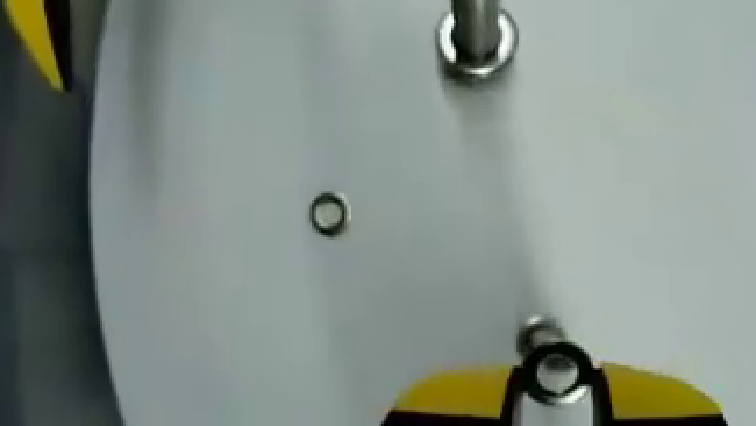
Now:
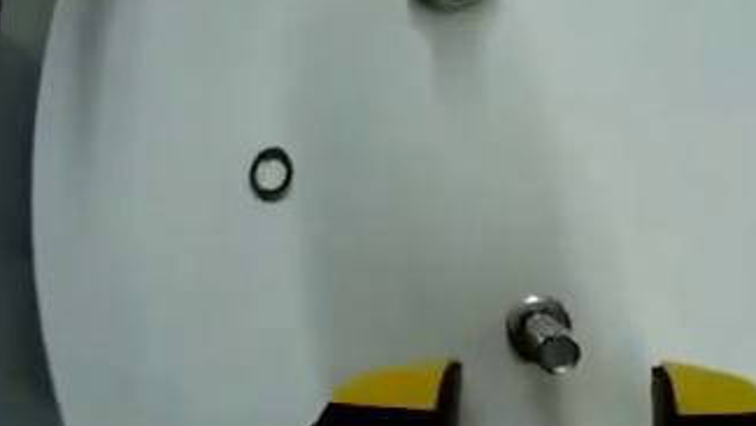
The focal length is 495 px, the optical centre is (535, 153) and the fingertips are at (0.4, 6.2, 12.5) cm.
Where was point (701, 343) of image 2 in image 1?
[655, 352]
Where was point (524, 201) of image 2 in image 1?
[532, 246]
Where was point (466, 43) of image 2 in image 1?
[488, 113]
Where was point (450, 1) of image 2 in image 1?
[476, 80]
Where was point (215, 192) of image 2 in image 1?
[274, 227]
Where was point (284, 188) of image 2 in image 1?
[340, 226]
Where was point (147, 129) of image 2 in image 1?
[207, 167]
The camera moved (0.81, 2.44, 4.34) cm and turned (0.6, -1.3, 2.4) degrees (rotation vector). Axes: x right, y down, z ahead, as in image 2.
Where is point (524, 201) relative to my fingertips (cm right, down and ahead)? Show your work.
In image 1: (532, 246)
Lens distortion: small
Without the rotation = (532, 246) rotated by (-0.6, 1.3, -2.4) degrees = (547, 251)
Disparity in y = 251 - 201 = 50 px
Pixels from centre = 251 - 153 = 98 px
Depth = (focal length * move down - pixels from centre * move ahead) / disparity = (495 * 2.44 - 98 * 4.34) / 50 = (1207.8 - 425.32) / 50 = 782.48 / 50 = 15.6 cm
Right of the camera = (x - centre x) * depth / focal length = (524 - 535) * 15.6 / 495 = -0.3 cm
Down from the camera = (y - centre y) * depth / focal length = (201 - 153) * 15.6 / 495 = 1.5 cm
From the fingertips = (right, down, depth) - fingertips = (-0.3, 1.5, 15.6) - (0.4, 6.2, 12.5) = (-0.7, -4.7, 3.1) cm
Between the fingers? no
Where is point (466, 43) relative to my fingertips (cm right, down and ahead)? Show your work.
In image 1: (488, 113)
Lens distortion: small
Without the rotation = (488, 113) rotated by (-0.6, 1.3, -2.4) degrees = (498, 120)
Disparity in y = 120 - 43 = 77 px
Pixels from centre = 120 - 153 = -33 px
Depth = (focal length * move down - pixels from centre * move ahead) / disparity = (495 * 2.44 - (-33) * 4.34) / 77 = (1207.8 - (-143.22)) / 77 = 1351.02 / 77 = 17.5 cm
Right of the camera = (x - centre x) * depth / focal length = (466 - 535) * 17.5 / 495 = -2.4 cm
Down from the camera = (y - centre y) * depth / focal length = (43 - 153) * 17.5 / 495 = -3.9 cm
From the fingertips = (right, down, depth) - fingertips = (-2.4, -3.9, 17.5) - (0.4, 6.2, 12.5) = (-2.8, -10.1, 5.0) cm
Between the fingers? no
